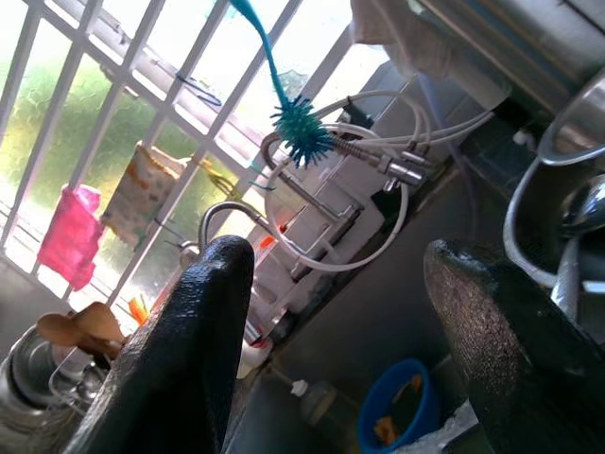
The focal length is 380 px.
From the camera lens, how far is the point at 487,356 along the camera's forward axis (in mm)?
71

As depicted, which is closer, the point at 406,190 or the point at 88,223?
the point at 406,190

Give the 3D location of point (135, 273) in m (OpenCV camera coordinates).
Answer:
(-0.395, 0.121, 0.887)

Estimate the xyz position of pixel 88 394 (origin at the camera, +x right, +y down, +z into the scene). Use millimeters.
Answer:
(-421, 339, 734)

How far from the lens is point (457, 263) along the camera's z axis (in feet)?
0.270

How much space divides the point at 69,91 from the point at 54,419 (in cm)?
70.6

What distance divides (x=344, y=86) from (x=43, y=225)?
0.818 metres

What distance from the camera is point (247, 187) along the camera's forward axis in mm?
720

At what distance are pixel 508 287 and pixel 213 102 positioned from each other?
710mm

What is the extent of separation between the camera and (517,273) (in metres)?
0.071

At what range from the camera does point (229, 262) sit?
8.3cm

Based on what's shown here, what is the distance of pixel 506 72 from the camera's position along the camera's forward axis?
312 millimetres

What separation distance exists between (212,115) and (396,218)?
39.3 cm

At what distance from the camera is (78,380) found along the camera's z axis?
753mm

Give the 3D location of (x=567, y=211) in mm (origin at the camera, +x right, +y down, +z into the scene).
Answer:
(164, -7, 229)

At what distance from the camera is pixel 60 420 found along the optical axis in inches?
31.92

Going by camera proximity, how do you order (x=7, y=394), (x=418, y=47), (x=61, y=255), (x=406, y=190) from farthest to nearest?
(x=61, y=255), (x=7, y=394), (x=406, y=190), (x=418, y=47)

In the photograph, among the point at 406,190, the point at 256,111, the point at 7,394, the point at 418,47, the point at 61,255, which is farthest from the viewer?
the point at 61,255

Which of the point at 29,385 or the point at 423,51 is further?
the point at 29,385

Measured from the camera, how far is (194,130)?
0.721 metres

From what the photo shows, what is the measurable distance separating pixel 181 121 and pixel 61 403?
2.096 feet

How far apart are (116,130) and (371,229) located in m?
0.566

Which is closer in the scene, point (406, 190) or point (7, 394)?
point (406, 190)
